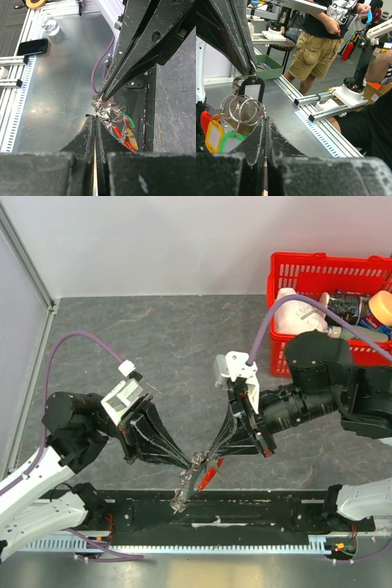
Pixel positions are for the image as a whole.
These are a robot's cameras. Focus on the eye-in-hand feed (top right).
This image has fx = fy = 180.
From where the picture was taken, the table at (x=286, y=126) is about 71.8 centimeters away.
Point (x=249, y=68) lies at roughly 13.7 centimeters from the camera.
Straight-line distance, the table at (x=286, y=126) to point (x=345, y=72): 310.7 centimeters.
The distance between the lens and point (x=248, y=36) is 13.0 centimeters.
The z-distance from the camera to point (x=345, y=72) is 359.3 centimeters.
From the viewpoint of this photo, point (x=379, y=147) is 92.9 centimeters away.
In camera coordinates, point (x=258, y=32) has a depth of 141.8 centimeters.
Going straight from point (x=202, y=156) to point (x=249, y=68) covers 11.3 centimeters.
